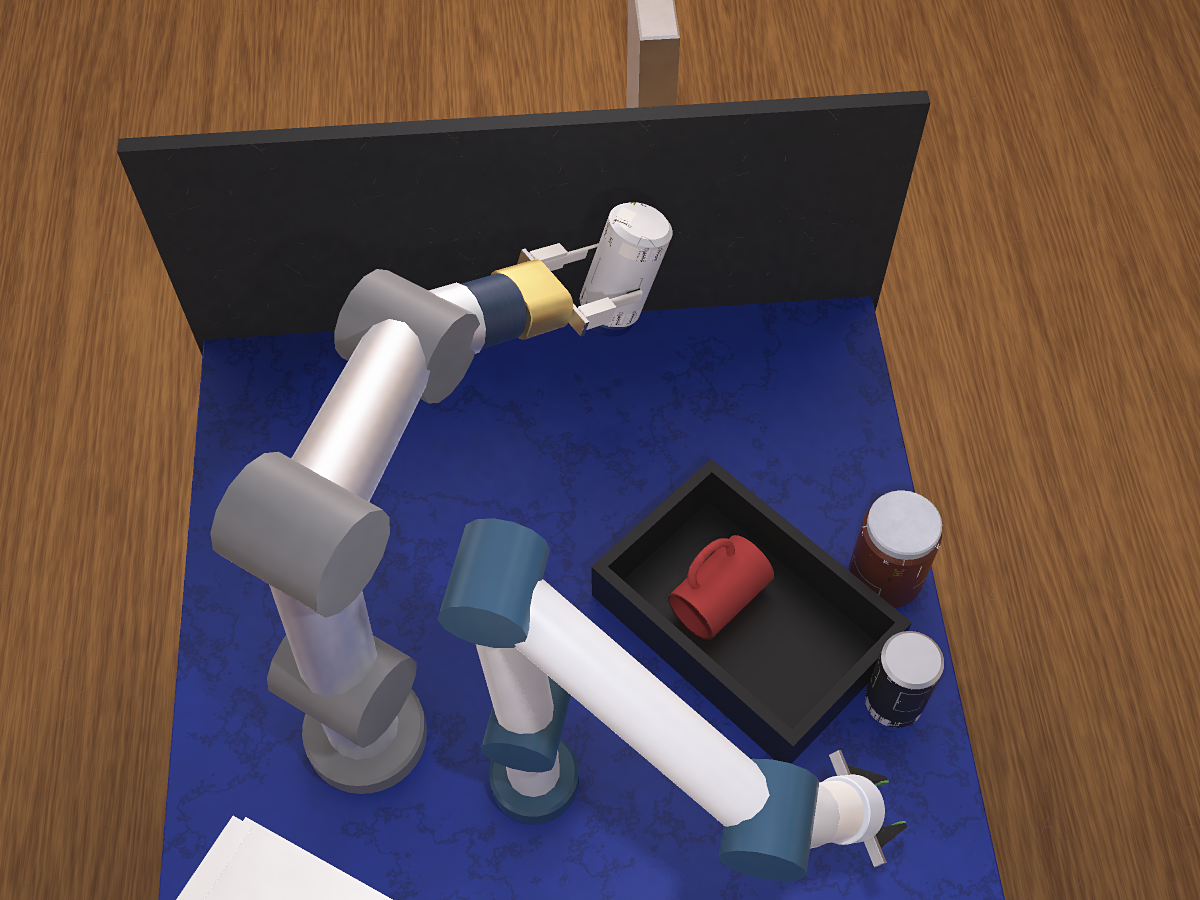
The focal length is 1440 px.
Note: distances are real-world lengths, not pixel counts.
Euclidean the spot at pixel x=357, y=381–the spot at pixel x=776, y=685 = 2 ft
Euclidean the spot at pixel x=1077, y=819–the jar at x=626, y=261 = 4 ft
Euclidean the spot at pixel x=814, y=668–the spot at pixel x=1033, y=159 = 6 ft
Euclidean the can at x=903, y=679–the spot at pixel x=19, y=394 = 6 ft
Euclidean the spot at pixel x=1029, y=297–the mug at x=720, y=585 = 5 ft
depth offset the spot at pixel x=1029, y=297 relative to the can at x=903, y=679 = 4 ft
